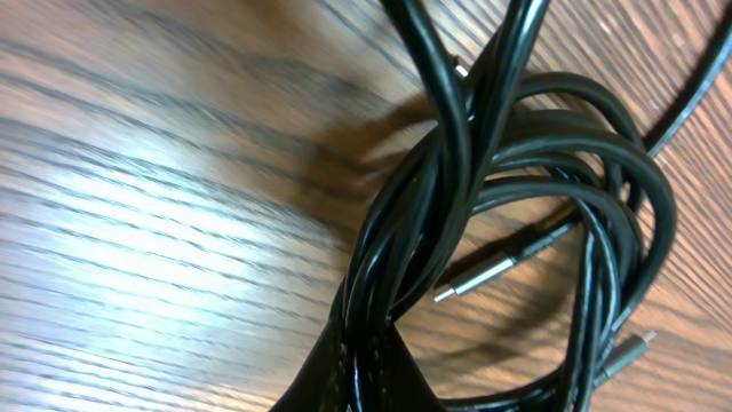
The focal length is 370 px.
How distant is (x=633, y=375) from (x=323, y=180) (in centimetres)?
19.2

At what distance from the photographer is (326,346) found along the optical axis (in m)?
0.07

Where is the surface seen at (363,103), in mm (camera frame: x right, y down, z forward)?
(-1, -27, 96)

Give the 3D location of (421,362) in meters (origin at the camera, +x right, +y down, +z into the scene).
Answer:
(0.022, 0.062, 0.148)

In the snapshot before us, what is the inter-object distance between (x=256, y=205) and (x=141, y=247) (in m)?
0.03

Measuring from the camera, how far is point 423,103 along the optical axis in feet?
0.33

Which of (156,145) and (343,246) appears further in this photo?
(343,246)

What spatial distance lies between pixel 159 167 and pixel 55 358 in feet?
0.24

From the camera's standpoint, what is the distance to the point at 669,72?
0.359 feet

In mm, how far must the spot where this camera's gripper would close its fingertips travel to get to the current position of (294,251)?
34

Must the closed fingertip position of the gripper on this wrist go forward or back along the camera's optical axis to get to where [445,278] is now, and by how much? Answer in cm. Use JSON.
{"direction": "forward", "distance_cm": 3.3}

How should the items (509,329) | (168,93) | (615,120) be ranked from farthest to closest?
1. (509,329)
2. (615,120)
3. (168,93)

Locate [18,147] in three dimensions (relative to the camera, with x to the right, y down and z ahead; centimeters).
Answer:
(-8.0, -1.4, 8.5)

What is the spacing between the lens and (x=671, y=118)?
0.12 meters

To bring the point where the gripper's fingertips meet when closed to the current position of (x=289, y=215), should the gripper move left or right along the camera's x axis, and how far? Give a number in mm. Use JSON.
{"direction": "left", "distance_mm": 21}

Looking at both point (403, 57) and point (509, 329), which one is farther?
point (509, 329)

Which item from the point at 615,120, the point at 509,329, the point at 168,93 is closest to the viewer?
the point at 168,93

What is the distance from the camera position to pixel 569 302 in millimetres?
149

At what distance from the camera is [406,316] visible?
13.4 cm

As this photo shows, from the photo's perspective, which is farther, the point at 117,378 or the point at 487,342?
the point at 487,342

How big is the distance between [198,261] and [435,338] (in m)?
0.09

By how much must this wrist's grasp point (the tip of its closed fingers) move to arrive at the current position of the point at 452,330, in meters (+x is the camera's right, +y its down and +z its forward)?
(0.034, 0.014, 0.047)

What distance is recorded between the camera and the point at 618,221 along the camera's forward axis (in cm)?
11.5

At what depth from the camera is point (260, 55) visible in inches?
3.38

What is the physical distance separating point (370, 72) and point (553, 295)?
11.2cm

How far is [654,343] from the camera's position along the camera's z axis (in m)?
0.18

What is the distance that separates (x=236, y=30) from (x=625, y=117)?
10.8cm
